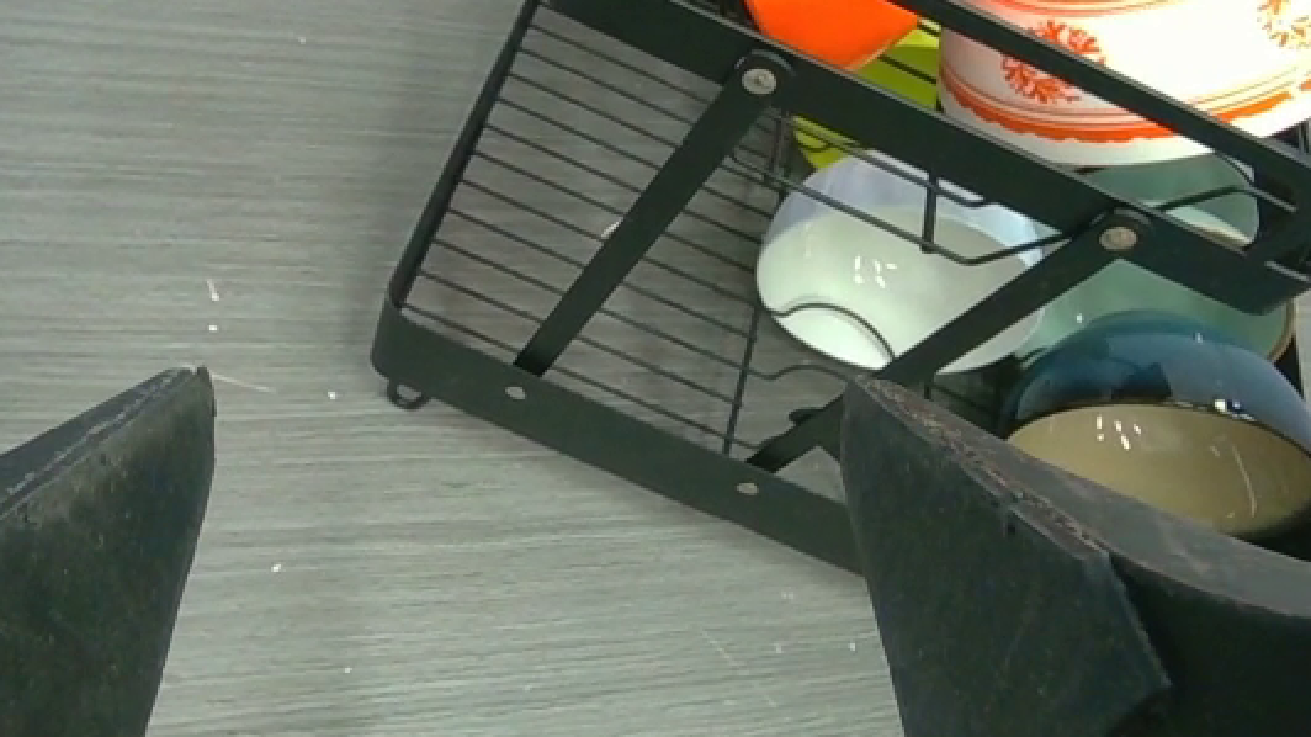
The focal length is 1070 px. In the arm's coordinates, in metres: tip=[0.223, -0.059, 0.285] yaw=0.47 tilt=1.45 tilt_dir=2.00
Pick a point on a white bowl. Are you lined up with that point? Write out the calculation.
White bowl: at (858, 292)
Going straight down, the gripper lands at: (313, 726)
Gap right in the picture: about 0.223 m
Gap up in the picture: about 0.190 m
Picture right, in the arm's axes = (cos(yaw), sin(yaw)) = (cos(0.47), sin(0.47)) = (0.892, 0.453)
Picture up, in the arm's axes = (-sin(yaw), cos(yaw)) = (-0.453, 0.892)
Move = gap right * picture right + gap up * picture up = 0.223 * (0.892, 0.453) + 0.190 * (-0.453, 0.892) = (0.113, 0.270) m
Goal = tip + move = (0.223, -0.059) + (0.113, 0.270) = (0.336, 0.211) m
Distance to move = sqrt(0.113^2 + 0.270^2) = 0.293 m
Lined up (within 0.02 m)? 0.293 >= 0.02, so no
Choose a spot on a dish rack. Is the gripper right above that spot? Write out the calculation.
Dish rack: at (575, 324)
Going straight down, the gripper lands at: (313, 726)
Gap right in the picture: about 0.062 m
Gap up in the picture: about 0.110 m
Picture right, in the arm's axes = (cos(yaw), sin(yaw)) = (cos(0.47), sin(0.47)) = (0.892, 0.453)
Picture up, in the arm's axes = (-sin(yaw), cos(yaw)) = (-0.453, 0.892)
Move = gap right * picture right + gap up * picture up = 0.062 * (0.892, 0.453) + 0.110 * (-0.453, 0.892) = (0.005, 0.126) m
Goal = tip + move = (0.223, -0.059) + (0.005, 0.126) = (0.228, 0.067) m
Distance to move = sqrt(0.005^2 + 0.126^2) = 0.126 m
Lined up (within 0.02 m)? 0.126 >= 0.02, so no
